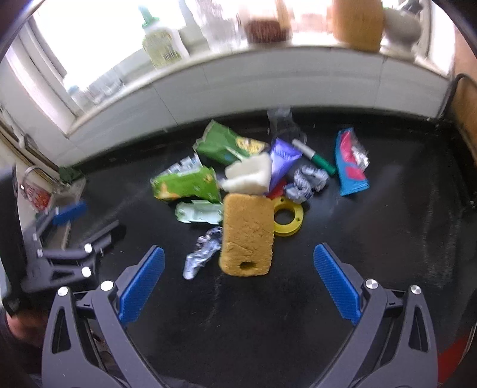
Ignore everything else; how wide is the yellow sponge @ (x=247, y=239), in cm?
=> 6.3 cm
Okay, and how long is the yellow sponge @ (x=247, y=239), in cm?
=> 10.2 cm
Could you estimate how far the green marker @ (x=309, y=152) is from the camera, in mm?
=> 297 mm
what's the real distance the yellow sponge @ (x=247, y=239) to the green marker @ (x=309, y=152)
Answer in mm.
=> 187 mm
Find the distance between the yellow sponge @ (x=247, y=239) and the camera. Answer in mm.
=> 216 mm
